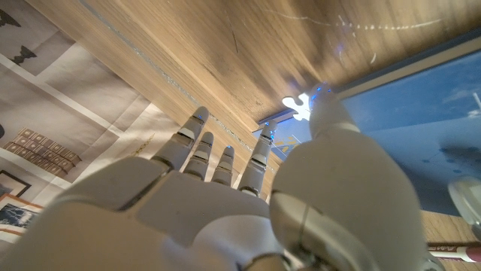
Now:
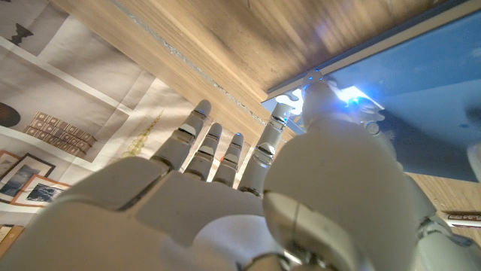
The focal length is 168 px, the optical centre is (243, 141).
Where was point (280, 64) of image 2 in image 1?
[264, 98]
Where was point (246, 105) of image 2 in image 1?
[234, 133]
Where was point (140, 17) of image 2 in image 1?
[143, 50]
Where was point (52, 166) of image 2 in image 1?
[27, 185]
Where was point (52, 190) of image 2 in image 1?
[22, 212]
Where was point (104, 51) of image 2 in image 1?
[104, 76]
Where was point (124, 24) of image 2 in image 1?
[127, 54]
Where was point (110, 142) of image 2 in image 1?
[96, 163]
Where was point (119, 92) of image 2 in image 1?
[113, 114]
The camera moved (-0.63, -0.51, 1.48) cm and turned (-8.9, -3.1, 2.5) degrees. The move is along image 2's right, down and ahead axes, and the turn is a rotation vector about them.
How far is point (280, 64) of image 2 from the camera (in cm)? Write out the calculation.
In image 1: (264, 98)
Lens distortion: small, but non-square pixels can throw off triangulation
Estimated depth: about 18.1 cm
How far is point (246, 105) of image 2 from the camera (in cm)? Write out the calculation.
In image 1: (234, 133)
Lens distortion: small
Without the rotation = (234, 133) rotated by (8.9, 3.1, -2.5) degrees = (242, 107)
Parallax in x = 242 - 246 = -4 px, too small to triangulate
Estimated depth: about 33.1 cm
